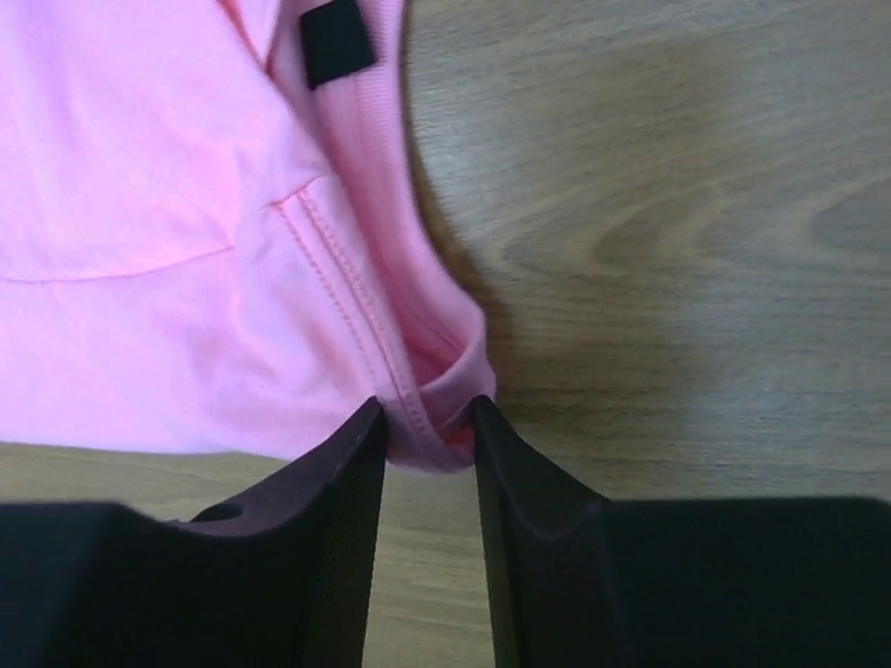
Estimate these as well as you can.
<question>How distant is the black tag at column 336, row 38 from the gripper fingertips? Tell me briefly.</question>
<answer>Approximately 96mm.</answer>
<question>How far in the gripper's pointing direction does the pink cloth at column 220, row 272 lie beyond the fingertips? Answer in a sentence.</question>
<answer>I'd say 35mm.</answer>
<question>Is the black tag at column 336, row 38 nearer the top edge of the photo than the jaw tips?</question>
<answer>Yes.</answer>
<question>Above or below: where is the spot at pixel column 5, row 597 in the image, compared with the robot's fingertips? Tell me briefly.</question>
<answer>The spot at pixel column 5, row 597 appears below the robot's fingertips in the image.</answer>
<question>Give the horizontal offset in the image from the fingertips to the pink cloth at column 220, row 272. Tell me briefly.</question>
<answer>Probably 60mm left.</answer>
